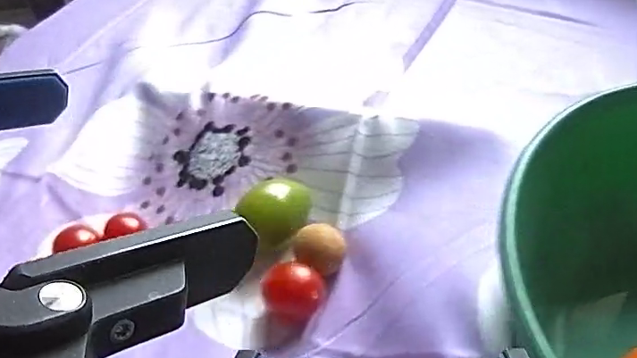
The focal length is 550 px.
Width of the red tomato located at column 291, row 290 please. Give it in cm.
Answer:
About 2.9 cm across.
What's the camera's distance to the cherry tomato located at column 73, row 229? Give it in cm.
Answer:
The cherry tomato located at column 73, row 229 sits about 26.5 cm away.
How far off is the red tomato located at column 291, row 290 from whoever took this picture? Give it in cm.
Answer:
23.5 cm.
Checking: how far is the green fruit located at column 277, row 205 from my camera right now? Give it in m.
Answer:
Close to 0.264 m.
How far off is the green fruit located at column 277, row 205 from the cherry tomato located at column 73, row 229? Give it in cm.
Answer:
~11.7 cm
